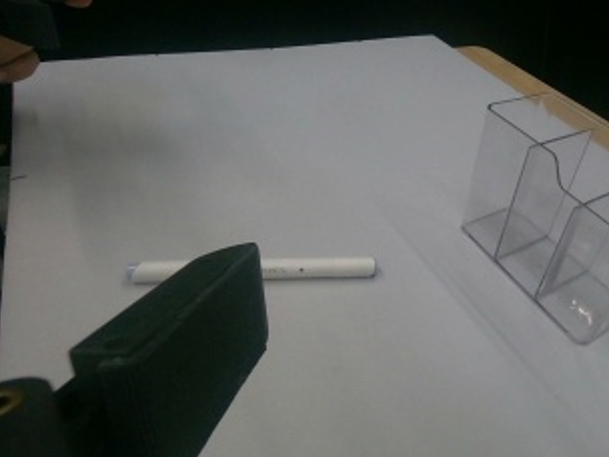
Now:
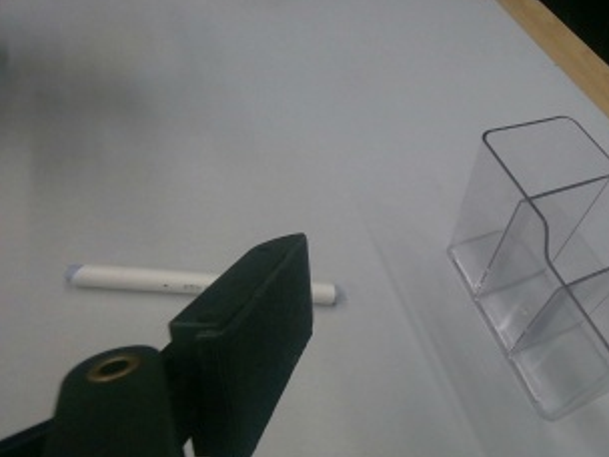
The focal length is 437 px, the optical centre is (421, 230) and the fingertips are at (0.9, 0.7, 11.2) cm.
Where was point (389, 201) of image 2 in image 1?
[401, 197]
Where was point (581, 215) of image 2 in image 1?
[580, 156]
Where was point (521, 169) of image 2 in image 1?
[525, 126]
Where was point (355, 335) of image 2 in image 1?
[397, 298]
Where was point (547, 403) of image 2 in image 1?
[578, 331]
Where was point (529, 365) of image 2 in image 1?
[555, 304]
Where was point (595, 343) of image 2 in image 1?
out of view
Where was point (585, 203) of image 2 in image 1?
[580, 148]
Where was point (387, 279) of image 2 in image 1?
[414, 254]
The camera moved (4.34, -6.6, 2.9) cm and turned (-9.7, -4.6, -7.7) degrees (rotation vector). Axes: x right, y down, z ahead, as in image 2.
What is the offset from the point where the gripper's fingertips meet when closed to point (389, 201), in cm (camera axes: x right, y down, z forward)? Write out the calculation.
Same point in image 1: (401, 197)
Lens distortion: small
Without the rotation = (401, 197) rotated by (9.7, 4.6, 7.7) degrees = (446, 121)
Disparity in y = 121 − 201 = -80 px
Pixels from centre = 121 − 230 = -109 px
Depth = (focal length × move down − pixels from centre × move ahead) / disparity = (437 × (-6.6) − (-109) × 2.9) / (-80) = (-2884.2 − (-316.1)) / (-80) = -2568.1 / (-80) = 32.1 cm
Right of the camera = (x − centre x) × depth / focal length = (389 − 421) × 32.1 / 437 = -2.4 cm
Down from the camera = (y − centre y) × depth / focal length = (201 − 230) × 32.1 / 437 = -2.1 cm
From the fingertips = (right, down, depth) − fingertips = (-2.4, -2.1, 32.1) − (0.9, 0.7, 11.2) = (-3.3, -2.8, 20.9) cm
Would the fingertips close on that exact spot? no
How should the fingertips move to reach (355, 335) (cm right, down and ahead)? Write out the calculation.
Same point in image 1: (397, 298)
Lens distortion: small
Without the rotation = (397, 298) rotated by (9.7, 4.6, 7.7) degrees = (428, 222)
Disparity in y = 222 − 335 = -113 px
Pixels from centre = 222 − 230 = -8 px
Depth = (focal length × move down − pixels from centre × move ahead) / disparity = (437 × (-6.6) − (-8) × 2.9) / (-113) = (-2884.2 − (-23.2)) / (-113) = -2861 / (-113) = 25.3 cm
Right of the camera = (x − centre x) × depth / focal length = (355 − 421) × 25.3 / 437 = -3.8 cm
Down from the camera = (y − centre y) × depth / focal length = (335 − 230) × 25.3 / 437 = 6.1 cm
From the fingertips = (right, down, depth) − fingertips = (-3.8, 6.1, 25.3) − (0.9, 0.7, 11.2) = (-4.7, 5.4, 14.1) cm
Would the fingertips close on that exact spot? no
